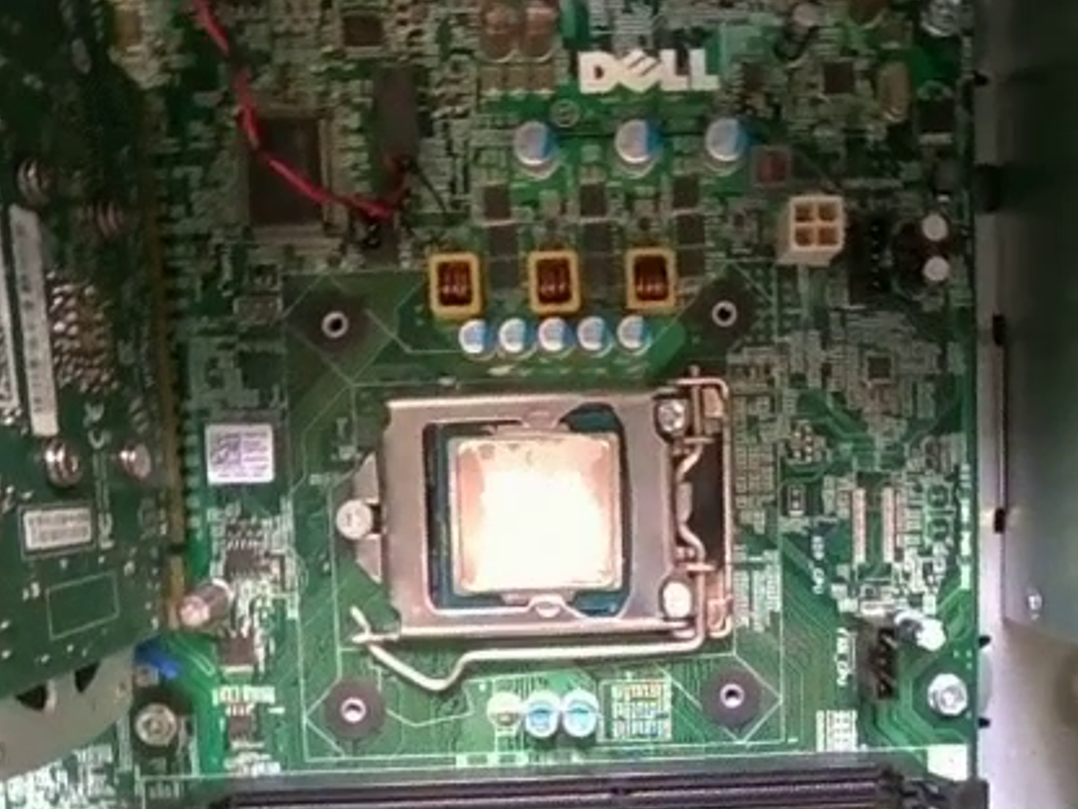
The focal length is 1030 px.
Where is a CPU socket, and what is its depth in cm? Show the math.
Pixel: (519, 522)
Opposite edges: (355, 546), (729, 520)
Span in the image = √((729 - 355)² + (546 - 520)²) = 375 px
Actual span ≈ 7.3 cm
Distance = focal length × actual span / span in the image = 1030 × 7.3 / 375 = 20.1 cm
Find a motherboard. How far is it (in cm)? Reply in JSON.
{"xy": [452, 302], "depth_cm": 19.4}
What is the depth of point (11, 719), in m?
0.143
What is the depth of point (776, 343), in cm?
19.9
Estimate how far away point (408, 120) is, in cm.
19.1
